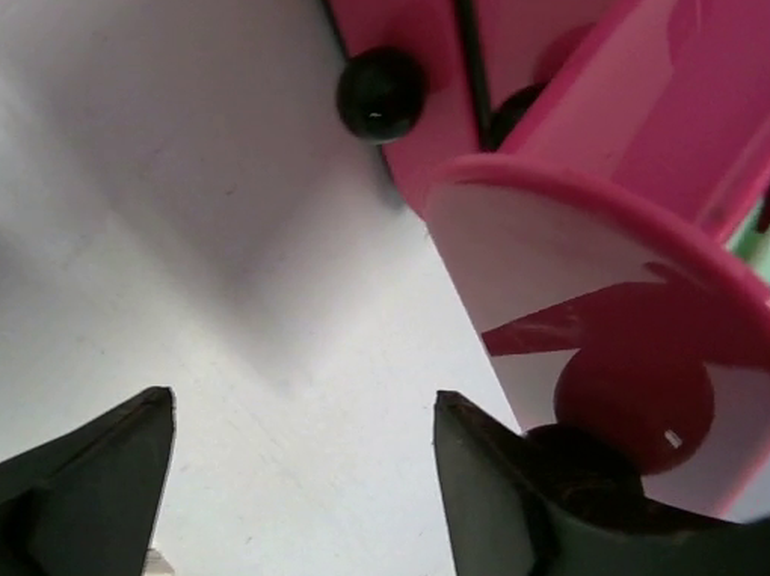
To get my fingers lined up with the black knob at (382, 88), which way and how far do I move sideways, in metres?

0.024 m right.

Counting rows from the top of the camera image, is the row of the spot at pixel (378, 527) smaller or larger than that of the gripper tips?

Larger.

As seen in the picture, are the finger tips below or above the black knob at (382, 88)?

Below.

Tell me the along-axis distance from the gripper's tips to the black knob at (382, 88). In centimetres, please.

10.4 cm.

